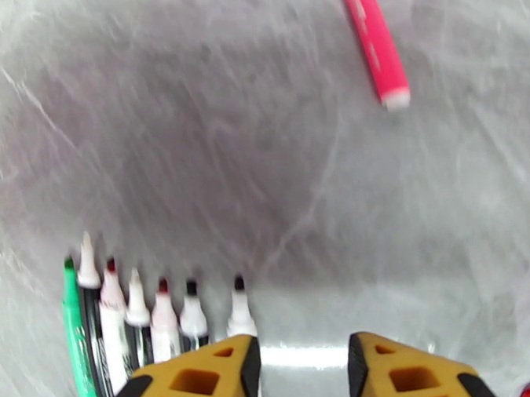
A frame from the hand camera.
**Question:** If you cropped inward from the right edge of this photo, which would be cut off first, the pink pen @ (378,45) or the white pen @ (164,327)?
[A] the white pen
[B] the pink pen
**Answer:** B

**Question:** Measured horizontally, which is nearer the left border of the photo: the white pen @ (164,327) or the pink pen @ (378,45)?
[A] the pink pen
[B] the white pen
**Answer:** B

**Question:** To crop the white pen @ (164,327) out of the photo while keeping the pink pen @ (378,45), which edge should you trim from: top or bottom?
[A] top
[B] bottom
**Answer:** B

